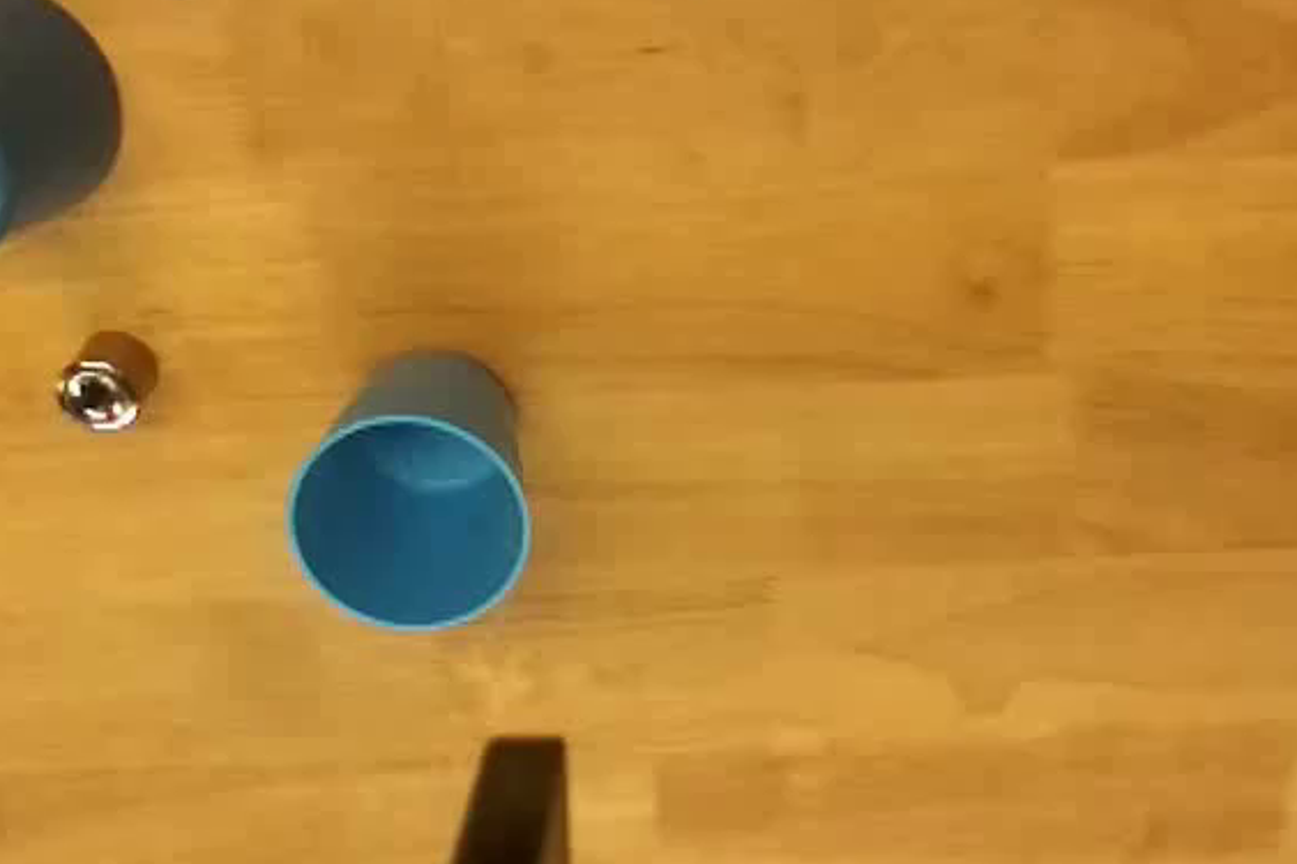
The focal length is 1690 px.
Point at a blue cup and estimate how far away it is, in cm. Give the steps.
Position in the image: (404, 508)
Edges: (291, 491), (521, 491)
Span in pixels = 521 - 291 = 230 px
Actual span: about 8.2 cm
Distance = focal length * actual span / span in pixels = 1690 * 8.2 / 230 = 60.3 cm
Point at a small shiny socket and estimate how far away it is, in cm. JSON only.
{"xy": [107, 381], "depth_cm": 56.8}
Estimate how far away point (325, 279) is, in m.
0.59
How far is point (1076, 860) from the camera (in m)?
0.73
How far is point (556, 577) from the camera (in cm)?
64.8
